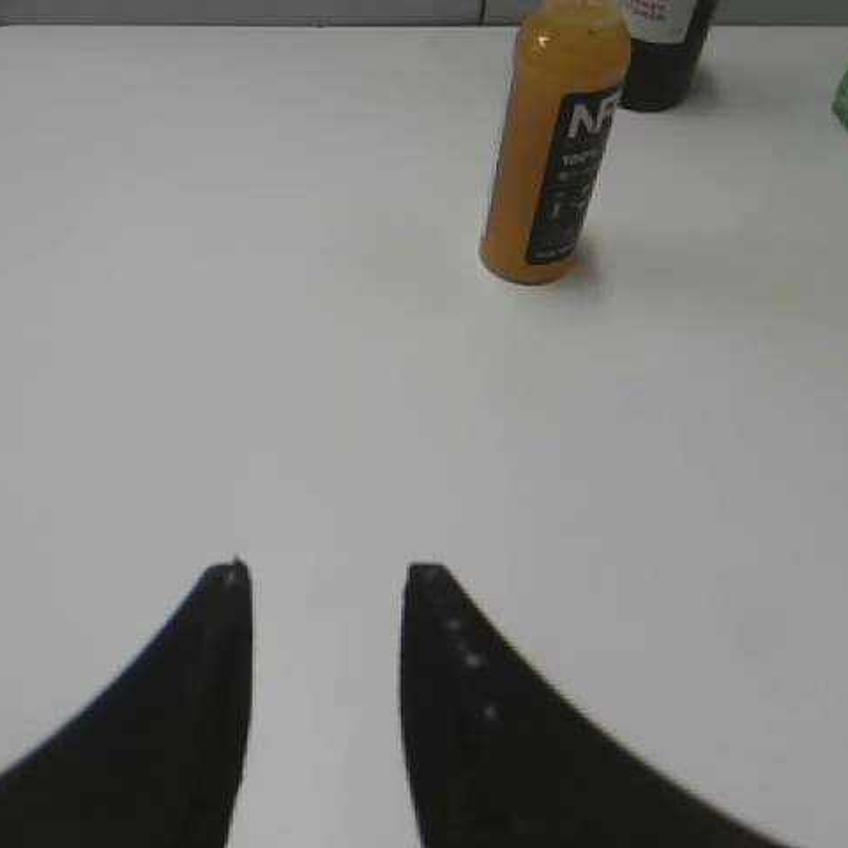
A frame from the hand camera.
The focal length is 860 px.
Q: In the direction the gripper is pointing, how far off is the bottle at (575, 45)? In cm, please.
A: 25.9 centimetres
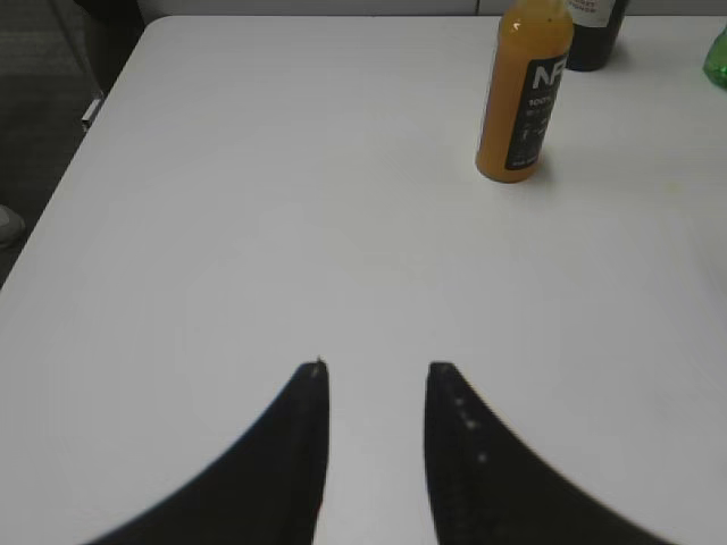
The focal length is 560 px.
Q: In the direction the gripper is pointing, how far off is the bottle at (536, 27)? In cm, please.
A: 25.9 centimetres
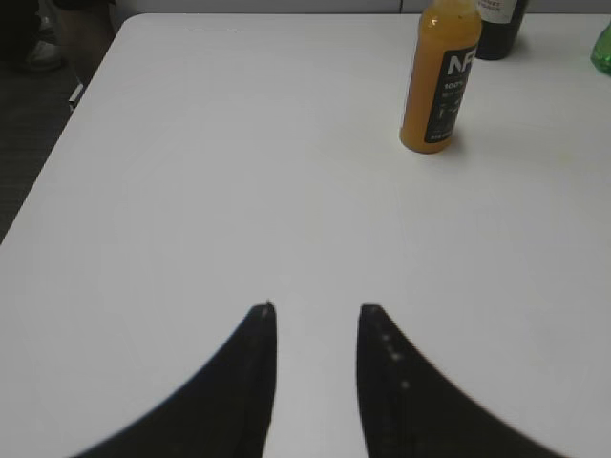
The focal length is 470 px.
Q: In the direction the gripper is pointing, how far off is the bottle at (451, 23)? In cm, please.
A: 25.9 centimetres
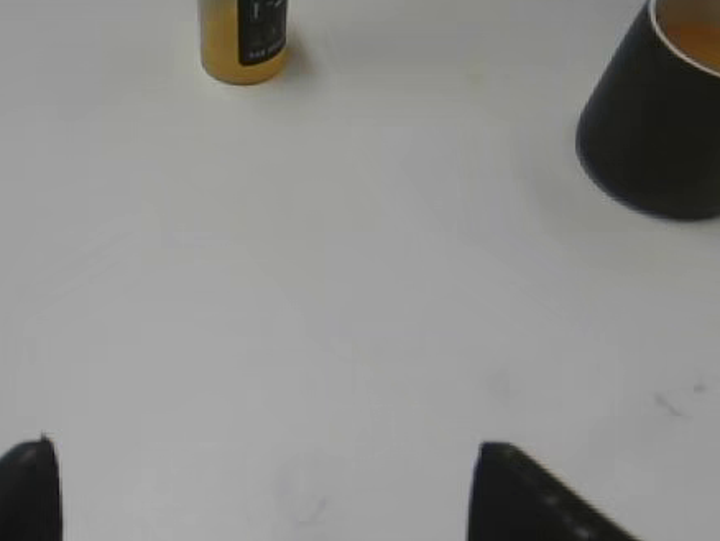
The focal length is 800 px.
Q: In the direction the gripper is pointing, how far off is the squat black ceramic mug at (676, 125)? In cm, please.
A: 24.8 centimetres
